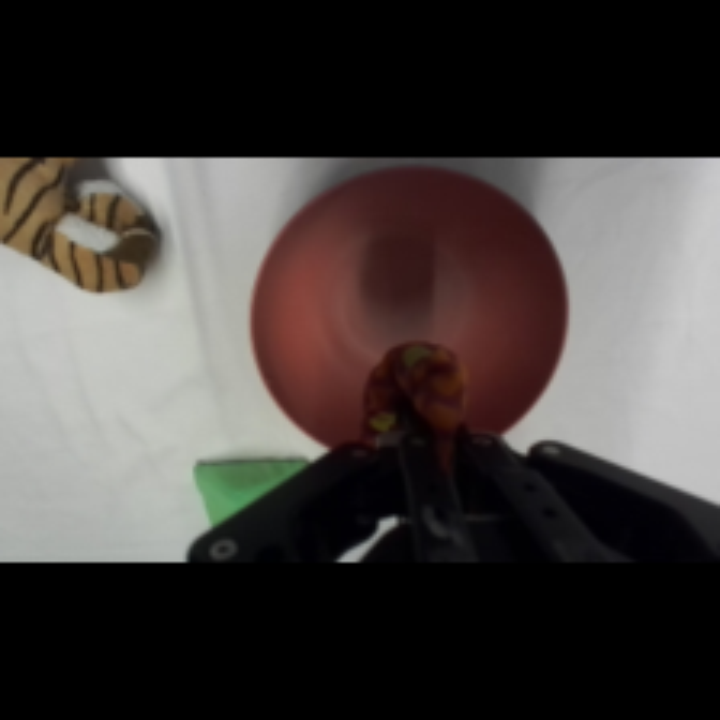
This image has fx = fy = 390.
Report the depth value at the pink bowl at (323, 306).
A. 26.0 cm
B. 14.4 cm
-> A. 26.0 cm
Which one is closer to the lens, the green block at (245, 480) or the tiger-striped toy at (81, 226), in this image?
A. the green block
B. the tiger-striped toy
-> B. the tiger-striped toy
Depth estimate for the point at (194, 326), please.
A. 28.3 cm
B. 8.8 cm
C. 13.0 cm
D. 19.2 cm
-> A. 28.3 cm
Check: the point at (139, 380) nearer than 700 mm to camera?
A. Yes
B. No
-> A. Yes
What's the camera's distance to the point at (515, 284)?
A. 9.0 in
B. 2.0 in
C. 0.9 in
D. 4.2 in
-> A. 9.0 in
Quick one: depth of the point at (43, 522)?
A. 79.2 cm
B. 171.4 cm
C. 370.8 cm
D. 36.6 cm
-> D. 36.6 cm
